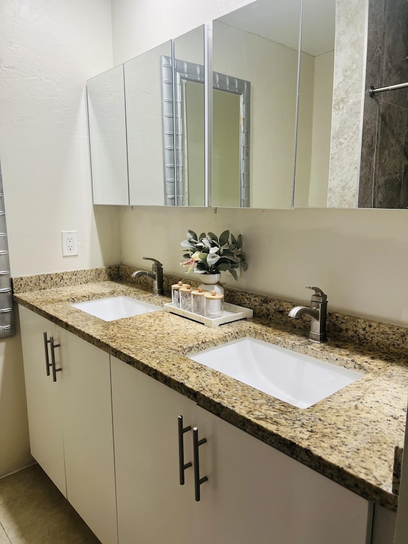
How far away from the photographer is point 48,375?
1766mm

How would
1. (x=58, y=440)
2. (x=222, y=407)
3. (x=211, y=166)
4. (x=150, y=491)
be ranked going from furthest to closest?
(x=58, y=440) → (x=211, y=166) → (x=150, y=491) → (x=222, y=407)

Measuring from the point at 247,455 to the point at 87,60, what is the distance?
6.53 feet

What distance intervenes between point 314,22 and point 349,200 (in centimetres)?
48

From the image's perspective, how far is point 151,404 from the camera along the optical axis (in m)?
1.16

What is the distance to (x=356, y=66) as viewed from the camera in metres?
1.04

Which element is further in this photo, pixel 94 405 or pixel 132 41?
pixel 132 41

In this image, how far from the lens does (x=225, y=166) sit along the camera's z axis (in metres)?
1.39

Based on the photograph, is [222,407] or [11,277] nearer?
[222,407]

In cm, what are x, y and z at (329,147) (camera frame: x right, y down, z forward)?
(33, -33, 111)

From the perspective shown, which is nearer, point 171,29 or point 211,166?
point 211,166

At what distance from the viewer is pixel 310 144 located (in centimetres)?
115

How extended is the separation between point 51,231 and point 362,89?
5.14 feet

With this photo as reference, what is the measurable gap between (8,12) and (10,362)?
5.18 ft

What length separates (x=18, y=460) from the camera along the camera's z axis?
2127mm

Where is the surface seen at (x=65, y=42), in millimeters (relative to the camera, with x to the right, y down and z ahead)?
(-659, -1091, 2008)

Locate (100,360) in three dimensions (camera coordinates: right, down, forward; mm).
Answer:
(-340, 289, 1385)

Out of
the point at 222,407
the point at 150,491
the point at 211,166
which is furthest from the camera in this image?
the point at 211,166

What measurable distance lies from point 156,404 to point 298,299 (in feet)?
2.05

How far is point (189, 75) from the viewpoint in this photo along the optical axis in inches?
58.2

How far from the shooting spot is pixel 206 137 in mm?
1442

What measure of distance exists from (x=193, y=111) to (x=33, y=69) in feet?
3.10

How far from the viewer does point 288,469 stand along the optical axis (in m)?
0.79
